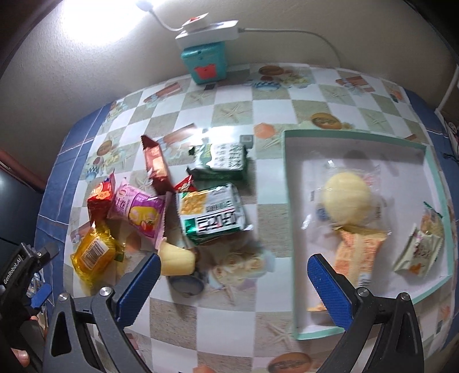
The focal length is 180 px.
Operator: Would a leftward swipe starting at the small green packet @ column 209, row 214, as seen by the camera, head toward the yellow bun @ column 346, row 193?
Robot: no
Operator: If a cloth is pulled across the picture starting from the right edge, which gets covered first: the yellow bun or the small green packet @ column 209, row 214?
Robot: the yellow bun
